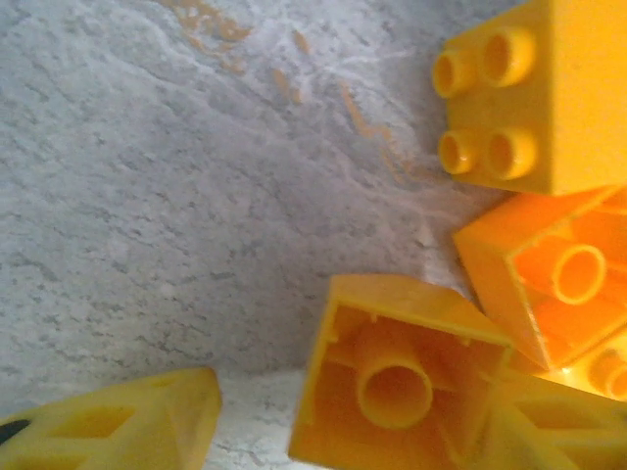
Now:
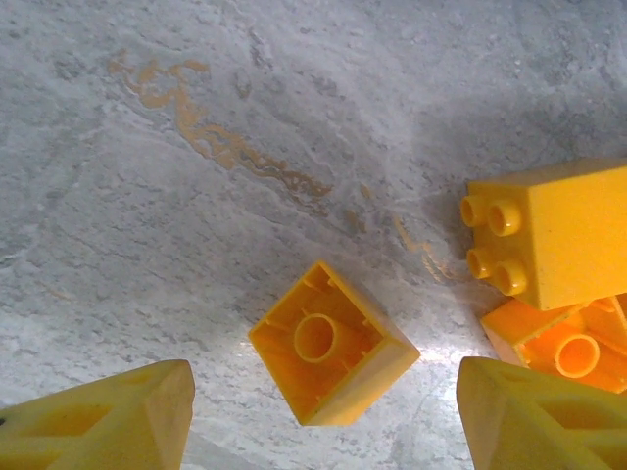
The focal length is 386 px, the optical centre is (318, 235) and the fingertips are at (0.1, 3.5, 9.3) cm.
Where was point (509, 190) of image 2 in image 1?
[519, 13]
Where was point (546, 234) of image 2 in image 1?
[571, 72]
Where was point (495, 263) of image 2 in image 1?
[489, 133]
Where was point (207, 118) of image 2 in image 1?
out of view
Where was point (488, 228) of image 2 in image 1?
[474, 94]
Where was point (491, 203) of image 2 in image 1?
[490, 34]
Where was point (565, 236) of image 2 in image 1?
[597, 79]
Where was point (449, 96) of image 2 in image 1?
out of view
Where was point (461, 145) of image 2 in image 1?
out of view
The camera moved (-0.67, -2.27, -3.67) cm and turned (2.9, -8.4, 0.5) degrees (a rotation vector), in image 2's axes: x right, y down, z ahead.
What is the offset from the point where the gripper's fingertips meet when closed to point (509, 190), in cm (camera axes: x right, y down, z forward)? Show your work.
Same point in image 1: (519, 13)
Lens distortion: small
Without the rotation = (519, 13) rotated by (-2.9, 8.4, -0.5) degrees = (588, 17)
Shift in y = 17 − 190 = -173 px
Pixels from centre = 17 − 235 = -218 px
Depth = (focal length × move down − pixels from centre × move ahead) ÷ shift = (386 × (-2.27) − (-218) × (-3.67)) ÷ (-173) = (-876.22 − 800.06) ÷ (-173) = -1676.28 ÷ (-173) = 9.7 cm
Right of the camera = (x − centre x) × depth ÷ focal length = (509 − 318) × 9.7 ÷ 386 = 4.8 cm
Down from the camera = (y − centre y) × depth ÷ focal length = (190 − 235) × 9.7 ÷ 386 = -1.1 cm
From the fingertips = (right, down, depth) − fingertips = (4.8, -1.1, 9.7) − (0.1, 3.5, 9.3) = (4.7, -4.6, 0.4) cm
Between the fingers? no
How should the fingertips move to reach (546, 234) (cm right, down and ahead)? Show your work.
Same point in image 1: (571, 72)
Lens distortion: small
Without the rotation = (571, 72) rotated by (-2.9, 8.4, -0.5) degrees = (653, 74)
Shift in y = 74 − 234 = -160 px
Pixels from centre = 74 − 235 = -161 px
Depth = (focal length × move down − pixels from centre × move ahead) ÷ shift = (386 × (-2.27) − (-161) × (-3.67)) ÷ (-160) = (-876.22 − 590.87) ÷ (-160) = -1467.09 ÷ (-160) = 9.2 cm
Right of the camera = (x − centre x) × depth ÷ focal length = (546 − 318) × 9.2 ÷ 386 = 5.4 cm
Down from the camera = (y − centre y) × depth ÷ focal length = (234 − 235) × 9.2 ÷ 386 = 0.0 cm
From the fingertips = (right, down, depth) − fingertips = (5.4, 0.0, 9.2) − (0.1, 3.5, 9.3) = (5.3, -3.5, -0.1) cm
Between the fingers? no
